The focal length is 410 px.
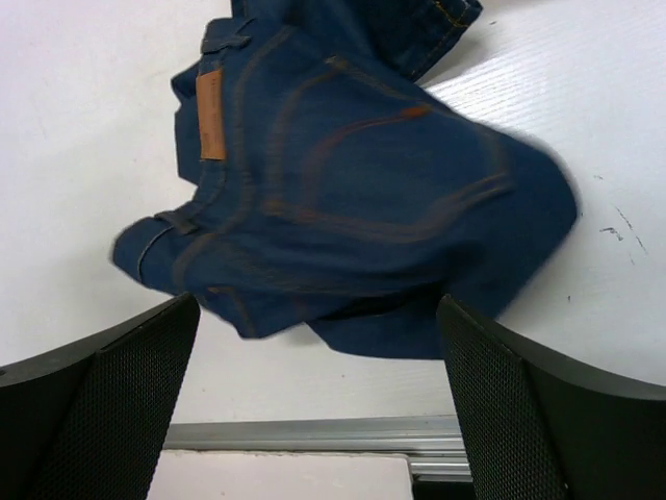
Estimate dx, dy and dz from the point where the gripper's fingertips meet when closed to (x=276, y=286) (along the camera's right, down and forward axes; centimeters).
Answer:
(-3.3, 0.5, 13.5)

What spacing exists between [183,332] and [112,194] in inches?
16.06

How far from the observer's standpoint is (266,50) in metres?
0.303

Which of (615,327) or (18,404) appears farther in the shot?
(615,327)

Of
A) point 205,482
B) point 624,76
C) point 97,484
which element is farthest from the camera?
point 205,482

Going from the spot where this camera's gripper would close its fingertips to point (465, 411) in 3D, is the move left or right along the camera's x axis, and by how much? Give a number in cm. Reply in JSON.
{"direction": "right", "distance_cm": 4.5}

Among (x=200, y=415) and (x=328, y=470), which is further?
(x=200, y=415)

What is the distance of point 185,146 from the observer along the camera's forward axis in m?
0.400

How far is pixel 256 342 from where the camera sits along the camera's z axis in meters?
0.411

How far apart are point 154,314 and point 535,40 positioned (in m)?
0.315

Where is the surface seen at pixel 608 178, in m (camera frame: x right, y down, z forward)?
(0.192, -0.054, 0.281)

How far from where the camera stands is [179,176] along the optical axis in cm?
42.8

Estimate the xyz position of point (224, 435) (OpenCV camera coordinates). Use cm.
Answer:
(-11.9, 19.6, 44.1)

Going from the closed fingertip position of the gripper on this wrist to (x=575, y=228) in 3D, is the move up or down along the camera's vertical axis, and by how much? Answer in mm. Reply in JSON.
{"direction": "up", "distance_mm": 37}

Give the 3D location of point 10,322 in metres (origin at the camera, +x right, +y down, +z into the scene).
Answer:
(-0.463, 0.095, 0.579)

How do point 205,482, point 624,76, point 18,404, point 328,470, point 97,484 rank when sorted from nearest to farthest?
1. point 18,404
2. point 97,484
3. point 624,76
4. point 328,470
5. point 205,482

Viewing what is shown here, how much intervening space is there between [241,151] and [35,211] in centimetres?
39.8

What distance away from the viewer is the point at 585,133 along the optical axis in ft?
0.933

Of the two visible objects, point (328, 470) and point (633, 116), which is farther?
point (328, 470)

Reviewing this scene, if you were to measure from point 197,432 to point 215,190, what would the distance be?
290 mm

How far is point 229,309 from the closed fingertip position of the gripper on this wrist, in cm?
17.7

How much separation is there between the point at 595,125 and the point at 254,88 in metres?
0.244

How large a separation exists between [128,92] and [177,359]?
1.395 ft

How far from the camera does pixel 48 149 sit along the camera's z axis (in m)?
0.514

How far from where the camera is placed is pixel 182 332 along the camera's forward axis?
0.136 m

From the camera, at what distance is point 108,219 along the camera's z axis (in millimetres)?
481

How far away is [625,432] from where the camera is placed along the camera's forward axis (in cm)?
5.4
